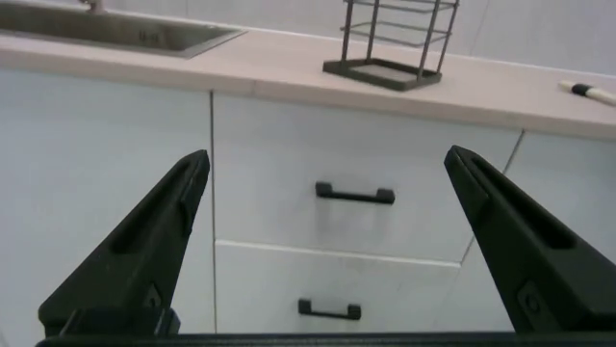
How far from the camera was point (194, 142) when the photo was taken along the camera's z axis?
0.341 meters

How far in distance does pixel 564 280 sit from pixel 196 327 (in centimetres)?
52.8

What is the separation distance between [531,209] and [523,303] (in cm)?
2.6

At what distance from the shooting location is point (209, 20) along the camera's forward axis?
77.0 cm

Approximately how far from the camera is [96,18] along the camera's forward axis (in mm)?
640

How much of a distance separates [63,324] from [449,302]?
1.738 ft

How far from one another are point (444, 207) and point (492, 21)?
666mm

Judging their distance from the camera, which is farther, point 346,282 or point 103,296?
point 346,282

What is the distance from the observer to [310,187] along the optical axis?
1.226 ft

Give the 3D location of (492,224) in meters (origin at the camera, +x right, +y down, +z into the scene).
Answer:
(0.059, 0.014, 0.097)

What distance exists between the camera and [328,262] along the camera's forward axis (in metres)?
0.430

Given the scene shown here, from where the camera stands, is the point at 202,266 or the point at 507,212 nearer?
the point at 507,212

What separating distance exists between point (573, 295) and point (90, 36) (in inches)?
32.98

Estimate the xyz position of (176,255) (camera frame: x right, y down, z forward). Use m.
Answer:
(-0.040, 0.024, 0.097)

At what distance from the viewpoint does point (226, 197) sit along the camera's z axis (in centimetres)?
37.5

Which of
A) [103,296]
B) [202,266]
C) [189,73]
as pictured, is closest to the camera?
[103,296]

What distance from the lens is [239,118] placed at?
13.00 inches

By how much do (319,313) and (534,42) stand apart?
889 millimetres

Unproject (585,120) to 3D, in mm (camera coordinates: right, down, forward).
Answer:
(315, -66, 344)

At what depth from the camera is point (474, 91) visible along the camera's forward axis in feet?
1.332

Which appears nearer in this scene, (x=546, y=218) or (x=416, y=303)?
(x=546, y=218)

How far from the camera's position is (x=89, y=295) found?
0.066 m

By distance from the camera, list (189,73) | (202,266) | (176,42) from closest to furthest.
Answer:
1. (189,73)
2. (202,266)
3. (176,42)
